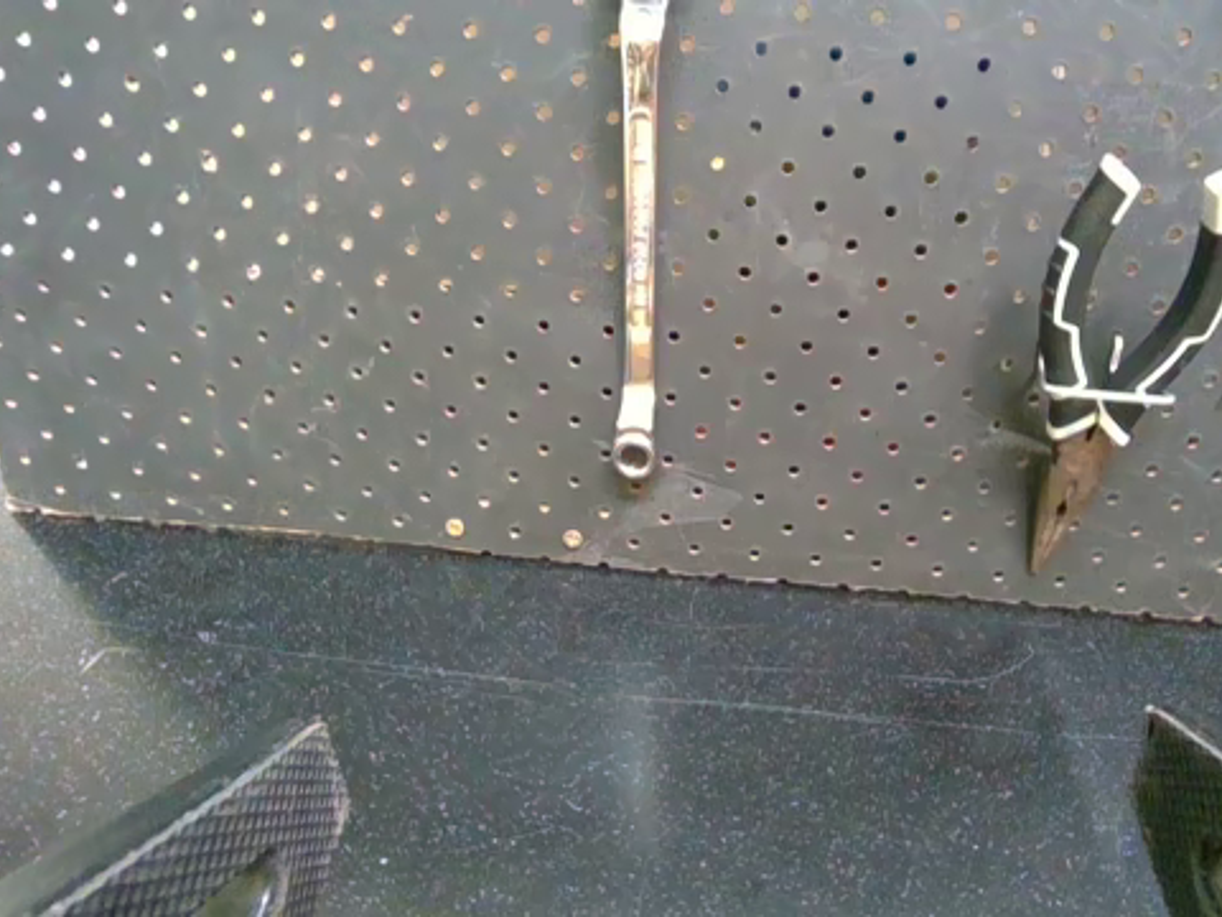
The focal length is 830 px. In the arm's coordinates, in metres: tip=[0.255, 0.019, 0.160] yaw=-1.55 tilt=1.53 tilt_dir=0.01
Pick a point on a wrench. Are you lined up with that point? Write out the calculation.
Wrench: pixel (640, 230)
Where the gripper would land if lowered straight down: below the picture
Error right in the picture ≈ -0.043 m
Error up in the picture ≈ 0.238 m
Picture right, in the arm's axes = (cos(yaw), sin(yaw)) = (cos(-1.55), sin(-1.55)) = (0.021, -1.000)
Picture up, in the arm's axes = (-sin(yaw), cos(yaw)) = (1.000, 0.021)
Move = error right × picture right + error up × picture up = -0.043 × (0.021, -1.000) + 0.238 × (1.000, 0.021) = (0.237, 0.048) m
Target = tip + move = (0.255, 0.019) + (0.237, 0.048) = (0.492, 0.067) m
Distance to move = √(0.237² + 0.048²) = 0.242 m
Lined up (within 0.02 m)? 0.242 ≥ 0.02, so no
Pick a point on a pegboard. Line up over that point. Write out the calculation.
Pegboard: pixel (304, 304)
Where the gripper would land if lowered straight down: below the picture
Error right in the picture ≈ -0.179 m
Error up in the picture ≈ 0.242 m
Picture right, in the arm's axes = (cos(yaw), sin(yaw)) = (cos(-1.55), sin(-1.55)) = (0.021, -1.000)
Picture up, in the arm's axes = (-sin(yaw), cos(yaw)) = (1.000, 0.021)
Move = error right × picture right + error up × picture up = -0.179 × (0.021, -1.000) + 0.242 × (1.000, 0.021) = (0.238, 0.184) m
Target = tip + move = (0.255, 0.019) + (0.238, 0.184) = (0.493, 0.203) m
Distance to move = √(0.238² + 0.184²) = 0.301 m
Lined up before moving (within 0.02 m)? 0.301 ≥ 0.02, so no
